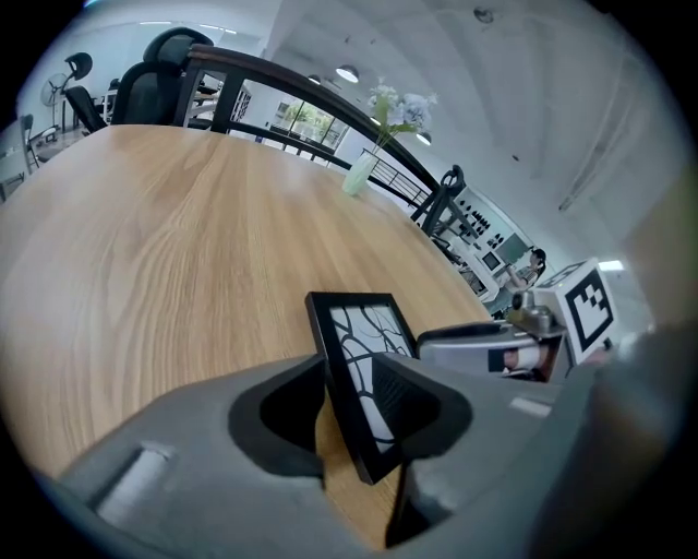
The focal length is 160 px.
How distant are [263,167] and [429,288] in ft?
1.444

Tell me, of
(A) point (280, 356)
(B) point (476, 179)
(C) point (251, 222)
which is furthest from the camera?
(B) point (476, 179)

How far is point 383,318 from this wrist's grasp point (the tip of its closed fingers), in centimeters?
7.2

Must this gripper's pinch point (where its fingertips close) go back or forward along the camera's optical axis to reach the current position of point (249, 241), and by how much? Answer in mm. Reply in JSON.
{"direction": "forward", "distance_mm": 50}

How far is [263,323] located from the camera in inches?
4.62

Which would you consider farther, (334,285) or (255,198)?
(255,198)

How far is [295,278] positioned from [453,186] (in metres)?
1.108

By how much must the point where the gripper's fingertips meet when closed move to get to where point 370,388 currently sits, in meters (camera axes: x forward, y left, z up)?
(0.005, -0.010, -0.037)

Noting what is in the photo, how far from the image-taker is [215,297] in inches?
4.23

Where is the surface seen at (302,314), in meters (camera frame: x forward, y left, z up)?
(0.141, 0.040, -0.036)

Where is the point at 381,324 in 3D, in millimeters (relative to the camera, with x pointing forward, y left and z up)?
(167, -35, -53)

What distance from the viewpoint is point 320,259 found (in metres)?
0.203

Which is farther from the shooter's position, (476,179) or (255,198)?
(476,179)

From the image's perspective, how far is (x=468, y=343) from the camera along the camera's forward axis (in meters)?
0.111

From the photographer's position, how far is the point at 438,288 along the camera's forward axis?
359mm

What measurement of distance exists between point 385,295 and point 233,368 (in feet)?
0.553

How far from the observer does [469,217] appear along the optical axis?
5.179 m

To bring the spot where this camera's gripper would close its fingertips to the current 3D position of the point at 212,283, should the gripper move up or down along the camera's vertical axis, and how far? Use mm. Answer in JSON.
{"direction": "up", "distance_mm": 46}

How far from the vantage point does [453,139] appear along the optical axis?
4.009 m

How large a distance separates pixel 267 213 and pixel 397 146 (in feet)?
2.777

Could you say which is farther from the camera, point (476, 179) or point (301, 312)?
point (476, 179)

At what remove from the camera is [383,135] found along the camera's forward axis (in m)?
0.343

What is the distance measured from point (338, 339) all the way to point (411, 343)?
90 mm

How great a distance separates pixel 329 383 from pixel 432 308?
239 millimetres

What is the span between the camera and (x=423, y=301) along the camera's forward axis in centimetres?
27.5

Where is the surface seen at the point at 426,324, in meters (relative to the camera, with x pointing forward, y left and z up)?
(0.235, -0.123, -0.078)

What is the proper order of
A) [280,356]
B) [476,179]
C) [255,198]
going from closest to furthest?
1. [280,356]
2. [255,198]
3. [476,179]
